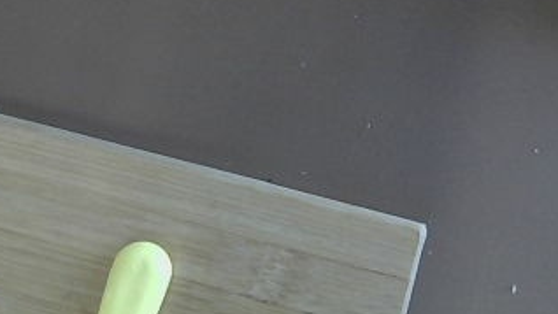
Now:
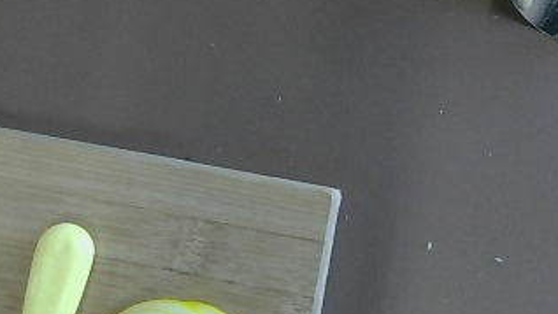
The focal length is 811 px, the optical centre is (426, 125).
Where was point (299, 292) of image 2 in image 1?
out of view
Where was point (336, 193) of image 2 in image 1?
[422, 229]
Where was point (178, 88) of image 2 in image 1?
[264, 106]
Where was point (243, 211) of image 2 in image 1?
[326, 241]
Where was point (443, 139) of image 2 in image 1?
[536, 179]
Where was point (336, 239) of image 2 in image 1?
[417, 275]
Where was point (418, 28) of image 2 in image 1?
[519, 63]
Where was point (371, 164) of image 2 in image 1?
[459, 199]
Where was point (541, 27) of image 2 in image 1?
out of view
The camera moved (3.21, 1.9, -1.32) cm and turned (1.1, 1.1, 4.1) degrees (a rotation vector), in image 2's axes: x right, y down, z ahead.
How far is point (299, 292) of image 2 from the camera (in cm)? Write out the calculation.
In image 1: out of view, so can't triangulate
Depth ≈ 32.0 cm
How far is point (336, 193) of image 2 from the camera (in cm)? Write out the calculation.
In image 1: (422, 229)
Lens distortion: small
With the camera's turn undone = (422, 229) rotated by (-1.1, -1.1, -4.1) degrees = (414, 245)
Shift in x = 414 - 336 = 78 px
Pixels from centre = 414 - 426 = -12 px
Depth = (focal length * move right - pixels from centre * move ahead) / shift = (811 * 3.21 - (-12) * (-1.32)) / 78 = (2603.31 - 15.84) / 78 = 2587.47 / 78 = 33.2 cm
